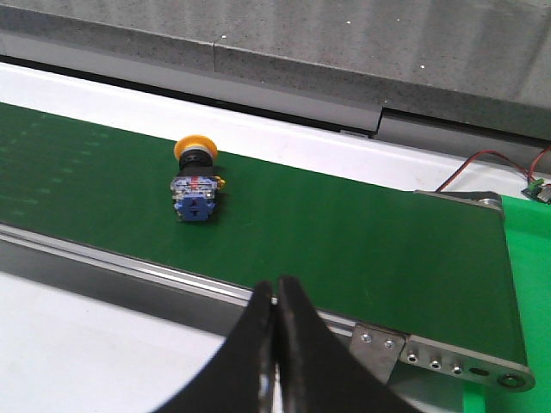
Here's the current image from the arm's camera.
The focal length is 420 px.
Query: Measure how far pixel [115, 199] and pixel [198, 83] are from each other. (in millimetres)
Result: Around 290 millimetres.
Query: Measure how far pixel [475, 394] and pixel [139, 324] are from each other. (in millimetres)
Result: Around 256 millimetres.
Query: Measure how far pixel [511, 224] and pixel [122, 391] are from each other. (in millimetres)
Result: Around 403 millimetres.
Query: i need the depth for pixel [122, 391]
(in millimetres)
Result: Roughly 310 millimetres from the viewpoint.
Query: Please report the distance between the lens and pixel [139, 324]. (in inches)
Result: 13.8 inches from the camera.
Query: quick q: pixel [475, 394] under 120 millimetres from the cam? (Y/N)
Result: N
